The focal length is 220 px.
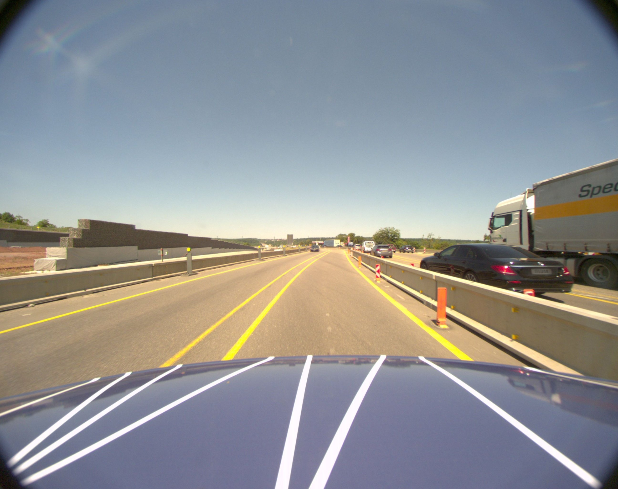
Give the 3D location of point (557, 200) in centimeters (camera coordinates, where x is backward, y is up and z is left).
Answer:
(-826, 178, -939)

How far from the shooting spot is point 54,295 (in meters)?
6.34

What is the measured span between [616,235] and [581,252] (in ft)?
3.47

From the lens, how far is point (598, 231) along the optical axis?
6.92 meters

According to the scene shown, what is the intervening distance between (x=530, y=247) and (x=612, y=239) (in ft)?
9.84

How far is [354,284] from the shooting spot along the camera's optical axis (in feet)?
28.9

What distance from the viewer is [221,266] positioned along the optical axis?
15610mm

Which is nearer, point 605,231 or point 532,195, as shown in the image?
point 605,231

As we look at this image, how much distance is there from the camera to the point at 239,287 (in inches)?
342

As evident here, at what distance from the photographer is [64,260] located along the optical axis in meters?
20.2

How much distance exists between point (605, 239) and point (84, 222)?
3725cm

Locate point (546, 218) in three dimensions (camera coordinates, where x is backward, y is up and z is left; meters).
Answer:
(-8.63, 1.14, -9.38)

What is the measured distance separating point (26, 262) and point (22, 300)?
3405 cm

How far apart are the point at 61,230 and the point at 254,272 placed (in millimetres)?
103904

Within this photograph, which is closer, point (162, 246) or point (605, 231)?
point (605, 231)

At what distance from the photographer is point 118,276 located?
328 inches

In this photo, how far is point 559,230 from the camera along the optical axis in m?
8.13

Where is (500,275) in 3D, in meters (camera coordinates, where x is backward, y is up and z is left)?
(-5.33, -0.70, -4.66)

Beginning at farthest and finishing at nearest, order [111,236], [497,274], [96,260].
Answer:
[111,236], [96,260], [497,274]

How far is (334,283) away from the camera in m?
9.08

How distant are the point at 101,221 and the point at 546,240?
3718 cm

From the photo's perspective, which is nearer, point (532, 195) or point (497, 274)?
point (497, 274)

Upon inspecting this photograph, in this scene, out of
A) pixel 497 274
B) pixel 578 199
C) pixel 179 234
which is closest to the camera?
pixel 497 274
